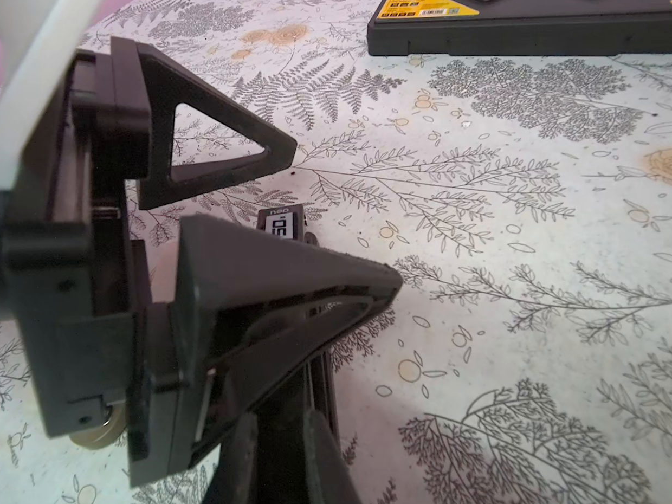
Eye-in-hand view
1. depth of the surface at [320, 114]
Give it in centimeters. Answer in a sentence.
Measured from the camera, the surface at [320, 114] is 28.5 cm away.
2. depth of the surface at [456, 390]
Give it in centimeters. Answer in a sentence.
Measured from the camera, the surface at [456, 390] is 15.9 cm away.
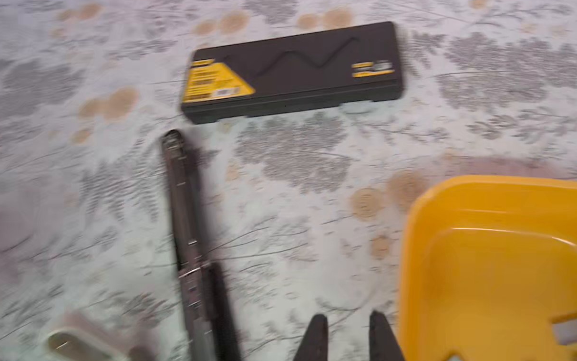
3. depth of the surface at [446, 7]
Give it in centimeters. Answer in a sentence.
Measured from the camera, the surface at [446, 7] is 35.2 cm away.
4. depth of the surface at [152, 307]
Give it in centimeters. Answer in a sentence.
Measured from the camera, the surface at [152, 307] is 31.7 cm away.
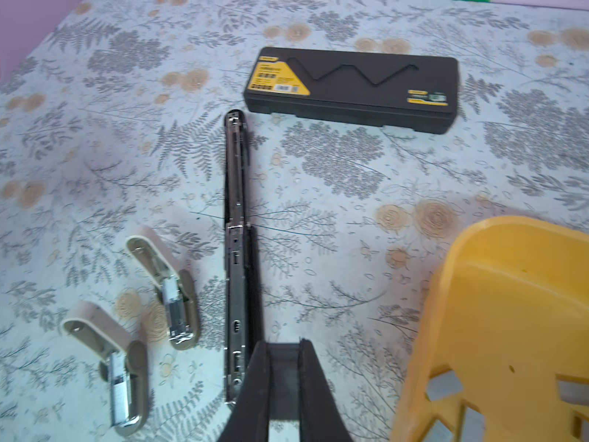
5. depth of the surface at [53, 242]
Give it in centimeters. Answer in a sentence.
Measured from the camera, the surface at [53, 242] is 28.7 cm away.
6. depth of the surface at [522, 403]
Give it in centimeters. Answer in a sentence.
Measured from the camera, the surface at [522, 403] is 18.9 cm away.
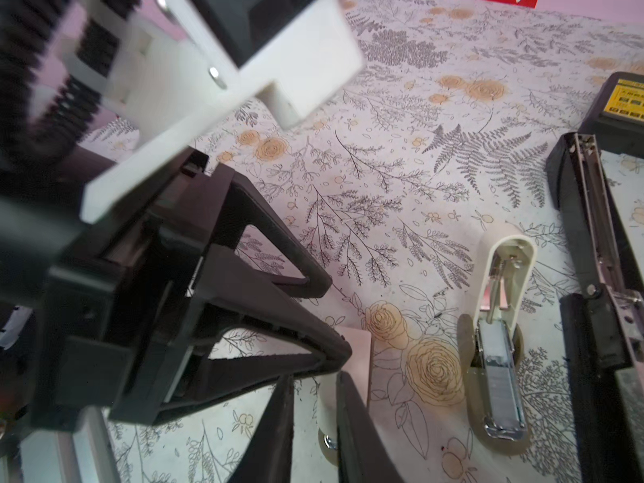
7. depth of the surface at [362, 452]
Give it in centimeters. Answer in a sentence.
Measured from the camera, the surface at [362, 452] is 6.3 cm away.
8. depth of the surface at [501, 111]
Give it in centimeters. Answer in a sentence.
Measured from the camera, the surface at [501, 111] is 30.2 cm away.
